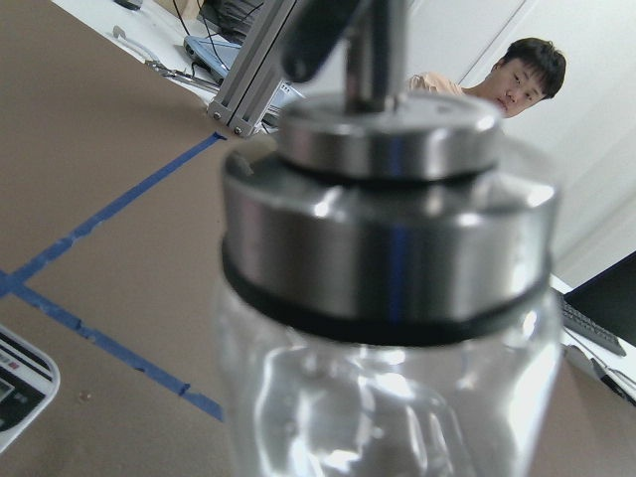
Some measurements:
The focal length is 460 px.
Q1. whats closer to the camera pixel (130, 323) or pixel (97, 39)
A1. pixel (130, 323)

Q2. How far into the scene is pixel (132, 179), counting from the camera? Answer in metres. Number only.
A2. 0.428

Q3. Of pixel (265, 100) and pixel (41, 264), is the latter farther from the camera? Write 1 for yes and 0 for no.
A3. 0

Q4. From the camera's viewpoint, is pixel (221, 399) closer in than pixel (190, 131)? Write 1 for yes and 0 for no.
A4. 1

Q5. Length of the straight line joining pixel (190, 131) and pixel (130, 323)? Answer in metres. Number only.
A5. 0.304

Q6. Distance of pixel (265, 100) relative to pixel (132, 179)? Answer in metres. Number only.
A6. 0.221

